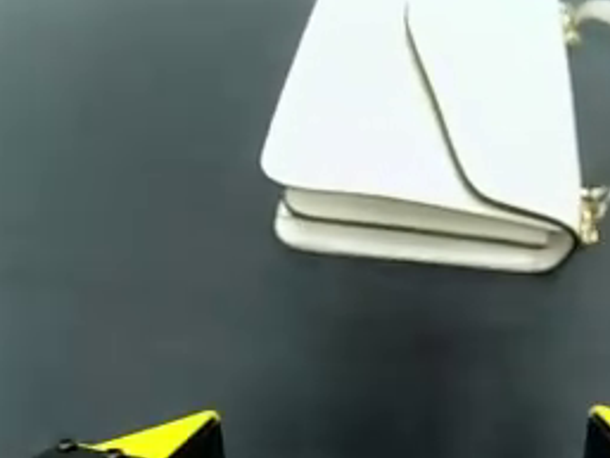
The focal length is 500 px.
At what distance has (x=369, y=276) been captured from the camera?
231 millimetres

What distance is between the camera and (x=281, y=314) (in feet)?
0.75

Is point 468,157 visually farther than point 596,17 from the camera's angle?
No

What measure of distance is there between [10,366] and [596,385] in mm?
291

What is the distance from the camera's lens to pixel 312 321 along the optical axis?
22.4cm

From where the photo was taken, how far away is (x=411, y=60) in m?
0.21

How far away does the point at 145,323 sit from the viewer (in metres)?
0.23

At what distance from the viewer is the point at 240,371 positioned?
21.7cm

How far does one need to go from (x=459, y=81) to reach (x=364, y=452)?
0.532 ft

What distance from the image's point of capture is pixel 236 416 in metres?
0.21

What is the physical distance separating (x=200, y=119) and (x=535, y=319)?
210mm

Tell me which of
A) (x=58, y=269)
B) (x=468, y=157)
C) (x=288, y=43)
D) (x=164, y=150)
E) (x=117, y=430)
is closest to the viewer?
(x=468, y=157)

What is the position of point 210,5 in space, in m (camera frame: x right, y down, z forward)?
(-0.074, -0.159, 0.337)

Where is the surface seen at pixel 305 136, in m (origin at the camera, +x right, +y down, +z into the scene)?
(-0.001, -0.036, 0.196)

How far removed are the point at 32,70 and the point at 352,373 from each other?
31.9 cm

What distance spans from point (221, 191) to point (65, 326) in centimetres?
10.9

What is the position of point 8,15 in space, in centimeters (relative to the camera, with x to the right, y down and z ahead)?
(-28.5, -19.2, 38.0)

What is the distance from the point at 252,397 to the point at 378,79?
0.15 metres

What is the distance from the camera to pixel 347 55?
0.22 meters

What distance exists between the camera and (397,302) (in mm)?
223

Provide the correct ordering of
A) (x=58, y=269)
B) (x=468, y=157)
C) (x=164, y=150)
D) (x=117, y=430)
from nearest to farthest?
(x=468, y=157), (x=117, y=430), (x=58, y=269), (x=164, y=150)

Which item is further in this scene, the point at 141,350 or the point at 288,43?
the point at 288,43

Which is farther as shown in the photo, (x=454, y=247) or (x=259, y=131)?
(x=259, y=131)
